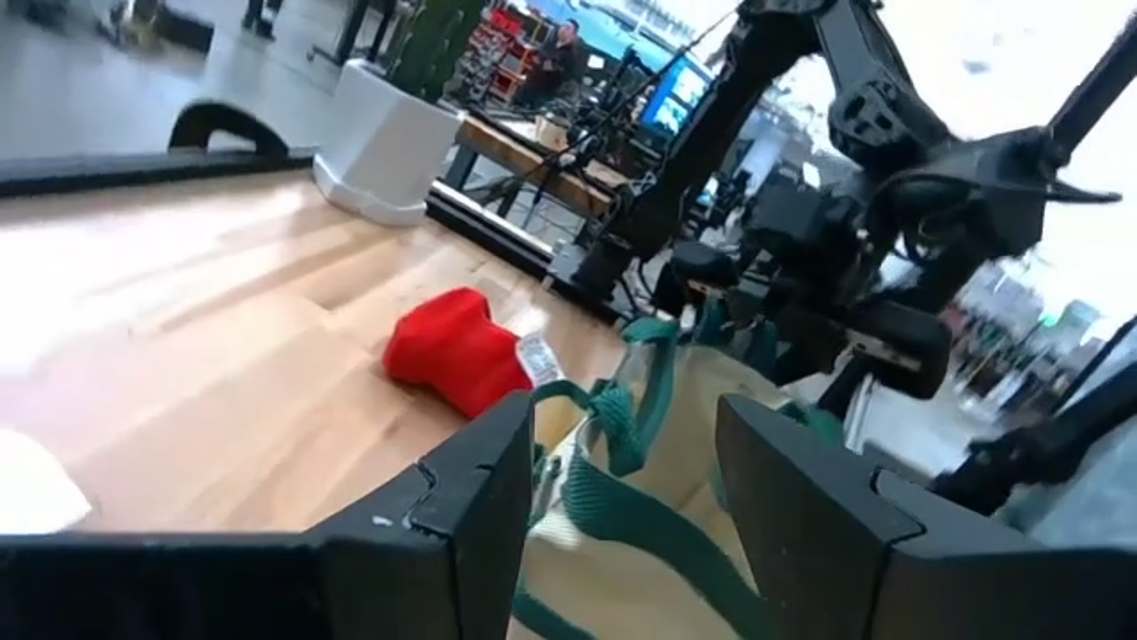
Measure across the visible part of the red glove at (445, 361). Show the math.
Actual size: about 7.7 cm
Edges: (408, 381), (505, 331)
Size in pixels = sqrt((505 - 408)^2 + (381 - 331)^2) = 109 px
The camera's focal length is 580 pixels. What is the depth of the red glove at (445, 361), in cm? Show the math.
Depth = focal length * actual size / size in pixels = 580 * 7.7 / 109 = 41.0 cm
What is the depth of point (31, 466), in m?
0.23
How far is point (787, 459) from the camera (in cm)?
7.5
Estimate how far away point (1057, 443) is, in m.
0.71
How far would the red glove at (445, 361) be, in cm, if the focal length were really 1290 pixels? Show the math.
Depth = focal length * actual size / size in pixels = 1290 * 7.7 / 109 = 91.1 cm
